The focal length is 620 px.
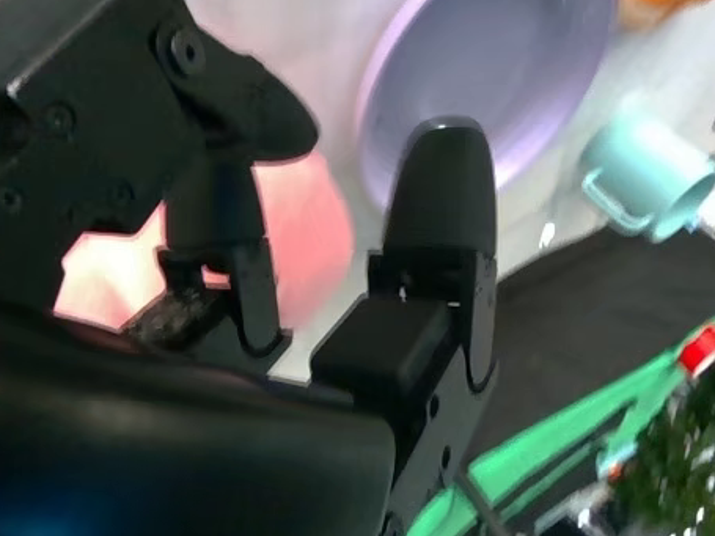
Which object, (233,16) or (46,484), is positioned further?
(233,16)

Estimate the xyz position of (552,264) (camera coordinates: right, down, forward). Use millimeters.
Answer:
(311, -5, 969)

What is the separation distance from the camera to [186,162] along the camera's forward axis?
84 millimetres

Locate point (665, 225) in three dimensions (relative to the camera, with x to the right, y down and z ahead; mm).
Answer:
(264, -37, 511)

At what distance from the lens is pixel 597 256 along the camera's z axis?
3.232 ft

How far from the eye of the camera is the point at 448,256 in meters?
0.136

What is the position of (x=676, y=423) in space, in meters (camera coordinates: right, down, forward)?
(1.998, 0.978, 3.699)

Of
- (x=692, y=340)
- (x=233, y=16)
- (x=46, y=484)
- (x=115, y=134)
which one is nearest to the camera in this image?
(x=46, y=484)

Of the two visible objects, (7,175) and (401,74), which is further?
(401,74)

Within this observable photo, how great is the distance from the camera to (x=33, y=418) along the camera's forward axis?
54 mm

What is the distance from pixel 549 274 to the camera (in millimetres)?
963

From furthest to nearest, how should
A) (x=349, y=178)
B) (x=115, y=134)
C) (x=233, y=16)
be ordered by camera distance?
1. (x=349, y=178)
2. (x=233, y=16)
3. (x=115, y=134)

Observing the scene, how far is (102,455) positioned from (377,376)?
0.064 m

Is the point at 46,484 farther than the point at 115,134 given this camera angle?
No

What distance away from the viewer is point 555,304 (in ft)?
3.116

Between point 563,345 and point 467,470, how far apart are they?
24.7 centimetres

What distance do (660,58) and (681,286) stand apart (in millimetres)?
609

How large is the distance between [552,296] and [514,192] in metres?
0.479

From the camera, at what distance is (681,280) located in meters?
0.996

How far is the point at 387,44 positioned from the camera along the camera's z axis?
30.4 centimetres

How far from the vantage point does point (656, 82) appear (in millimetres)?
520

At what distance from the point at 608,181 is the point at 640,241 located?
1.827 ft

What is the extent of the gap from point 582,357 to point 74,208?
95.0cm
